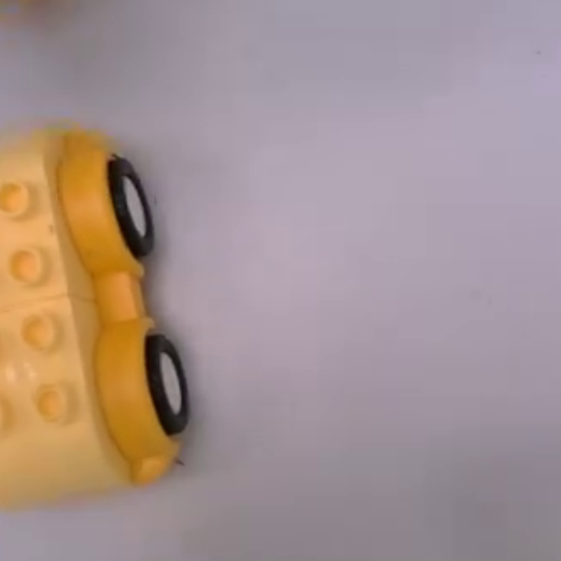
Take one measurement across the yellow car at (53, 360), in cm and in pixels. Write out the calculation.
Actual size ≈ 8.7 cm
Opposite edges: (12, 140), (78, 494)
Apparent size = sqrt((78 - 12)^2 + (494 - 140)^2) = 360 px
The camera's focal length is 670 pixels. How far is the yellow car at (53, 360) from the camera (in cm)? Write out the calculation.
Distance from the camera = focal length * actual size / apparent size = 670 * 8.7 / 360 = 16.2 cm
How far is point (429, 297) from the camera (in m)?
0.180
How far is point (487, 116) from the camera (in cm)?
18.0
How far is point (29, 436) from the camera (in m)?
0.153
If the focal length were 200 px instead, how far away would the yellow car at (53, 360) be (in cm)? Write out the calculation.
Distance from the camera = focal length * actual size / apparent size = 200 * 8.7 / 360 = 4.8 cm
